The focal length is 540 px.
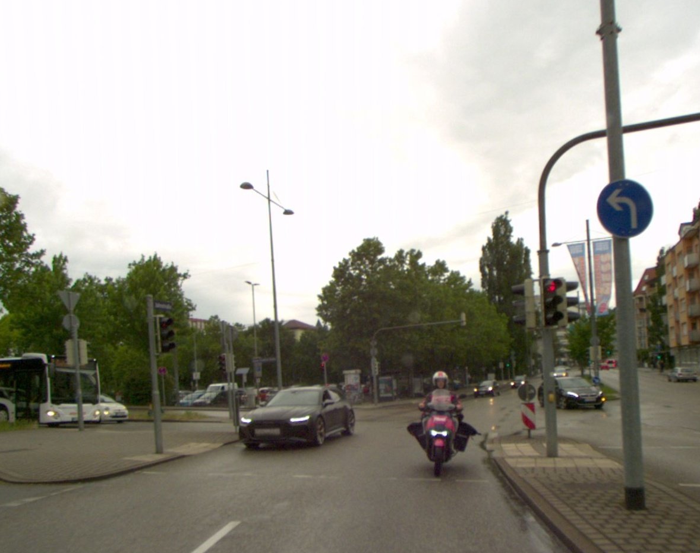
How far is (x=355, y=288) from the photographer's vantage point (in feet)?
139

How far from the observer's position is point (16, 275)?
2131 cm

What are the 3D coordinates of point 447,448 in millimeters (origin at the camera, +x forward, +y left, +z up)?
(9056, -1725, -3012)

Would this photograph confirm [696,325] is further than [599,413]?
Yes

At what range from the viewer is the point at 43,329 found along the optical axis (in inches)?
1141

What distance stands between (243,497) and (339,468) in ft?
8.99

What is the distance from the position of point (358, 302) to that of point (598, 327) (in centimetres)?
2060

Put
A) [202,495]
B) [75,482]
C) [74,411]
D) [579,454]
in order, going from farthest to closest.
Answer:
[74,411]
[579,454]
[75,482]
[202,495]

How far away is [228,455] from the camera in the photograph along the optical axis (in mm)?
12355

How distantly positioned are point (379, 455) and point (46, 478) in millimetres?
6360

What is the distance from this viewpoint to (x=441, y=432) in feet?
29.6

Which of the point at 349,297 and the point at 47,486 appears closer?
the point at 47,486

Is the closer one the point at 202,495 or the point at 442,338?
the point at 202,495

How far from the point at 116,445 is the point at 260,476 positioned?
22.1 feet

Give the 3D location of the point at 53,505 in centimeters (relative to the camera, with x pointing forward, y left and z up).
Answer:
(741, 425, -328)

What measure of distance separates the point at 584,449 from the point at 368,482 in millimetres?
5113

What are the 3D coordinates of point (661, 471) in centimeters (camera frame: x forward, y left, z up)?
(830, -513, -317)

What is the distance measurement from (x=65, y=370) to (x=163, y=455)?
11797 millimetres

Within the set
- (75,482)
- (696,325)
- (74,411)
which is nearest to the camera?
(75,482)

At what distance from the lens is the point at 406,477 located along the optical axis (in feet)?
28.5

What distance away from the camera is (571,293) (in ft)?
30.2

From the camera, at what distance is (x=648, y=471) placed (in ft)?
27.5

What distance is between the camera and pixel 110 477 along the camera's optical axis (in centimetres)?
919
